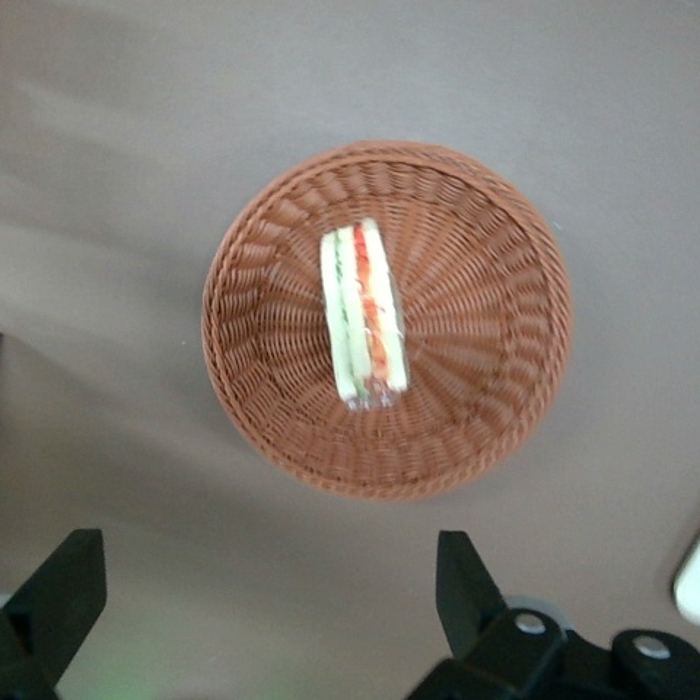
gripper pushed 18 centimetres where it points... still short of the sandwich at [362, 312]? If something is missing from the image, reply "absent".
yep

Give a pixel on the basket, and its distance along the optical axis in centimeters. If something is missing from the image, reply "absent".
[270, 423], 49.8 centimetres

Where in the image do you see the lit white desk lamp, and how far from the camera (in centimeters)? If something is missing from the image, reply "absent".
absent

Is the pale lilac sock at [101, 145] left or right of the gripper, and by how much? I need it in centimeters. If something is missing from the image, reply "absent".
absent

